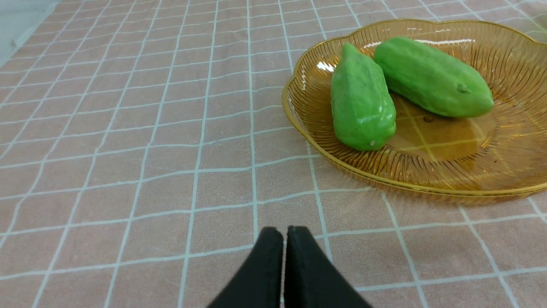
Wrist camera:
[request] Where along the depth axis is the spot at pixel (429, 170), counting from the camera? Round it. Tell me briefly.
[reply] Looks like 0.30 m.
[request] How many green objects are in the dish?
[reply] Two
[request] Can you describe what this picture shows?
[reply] Two green vegetable-like objects sit in a see-through amber dish on a grey-brown surface with a grid of pale lines, with dark gripper fingers at the bottom edge.
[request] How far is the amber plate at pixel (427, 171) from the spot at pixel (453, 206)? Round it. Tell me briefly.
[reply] Around 0.04 m.
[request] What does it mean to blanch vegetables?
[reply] Boil them briefly, then cool them quickly
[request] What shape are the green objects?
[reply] Chunky and elongated
